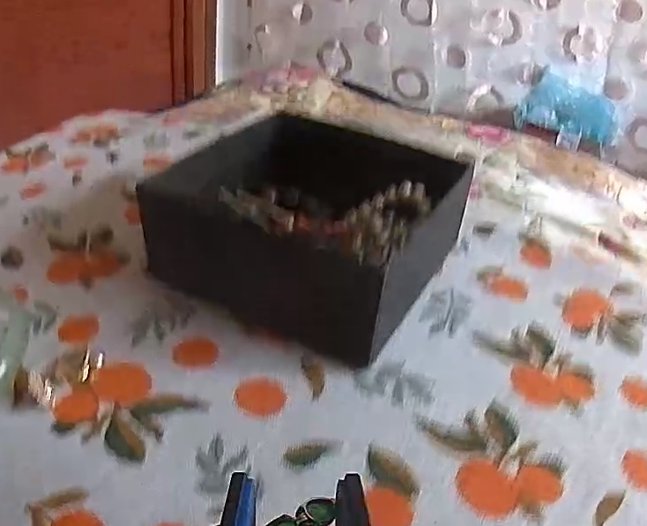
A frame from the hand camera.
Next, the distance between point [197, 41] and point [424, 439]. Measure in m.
1.477 metres
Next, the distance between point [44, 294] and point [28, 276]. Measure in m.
0.023 metres
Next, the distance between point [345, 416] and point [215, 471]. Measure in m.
0.058 metres
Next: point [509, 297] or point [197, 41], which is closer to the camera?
point [509, 297]
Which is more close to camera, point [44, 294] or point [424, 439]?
point [424, 439]
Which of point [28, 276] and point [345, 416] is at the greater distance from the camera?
point [28, 276]
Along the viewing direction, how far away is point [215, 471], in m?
0.187 metres
